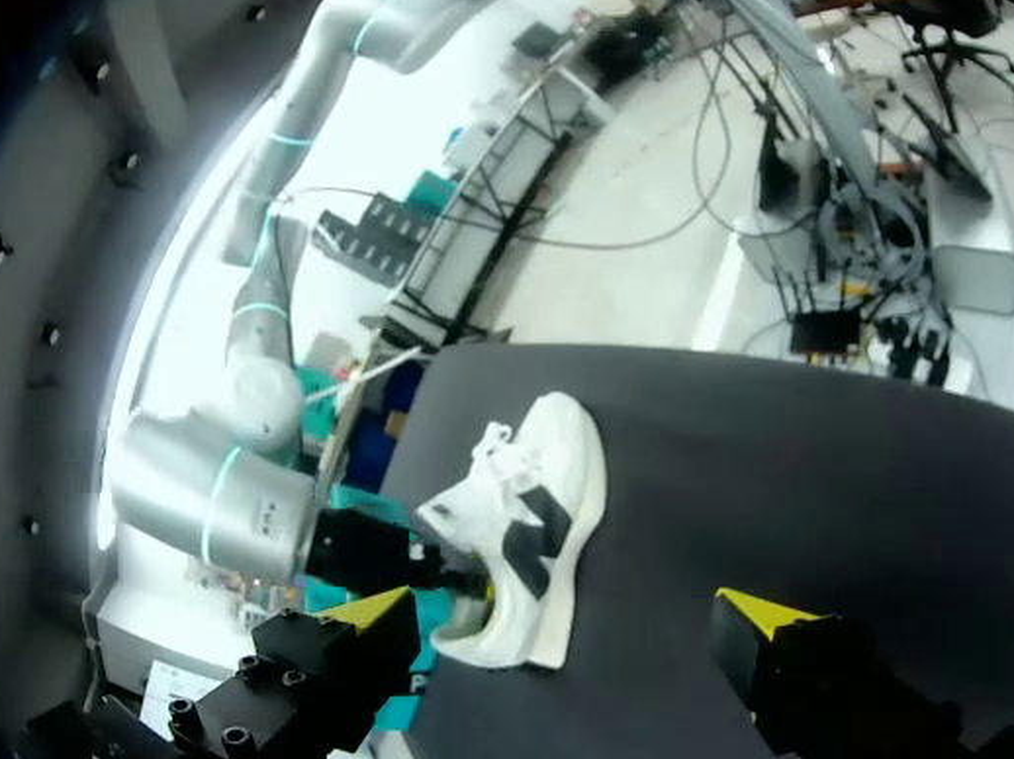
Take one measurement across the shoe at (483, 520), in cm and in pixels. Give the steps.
Physical size ≈ 15.3 cm
Edge pixels: (423, 505), (584, 546)
Size in the image = √((584 - 423)² + (546 - 505)²) = 166 px
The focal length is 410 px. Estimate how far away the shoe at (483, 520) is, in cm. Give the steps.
Depth = focal length × physical size / size in the image = 410 × 15.3 / 166 = 37.8 cm
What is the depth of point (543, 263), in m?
2.652
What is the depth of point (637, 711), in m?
0.285
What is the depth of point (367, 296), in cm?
277.7
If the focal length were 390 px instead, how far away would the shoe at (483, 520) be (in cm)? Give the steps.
Depth = focal length × physical size / size in the image = 390 × 15.3 / 166 = 35.9 cm
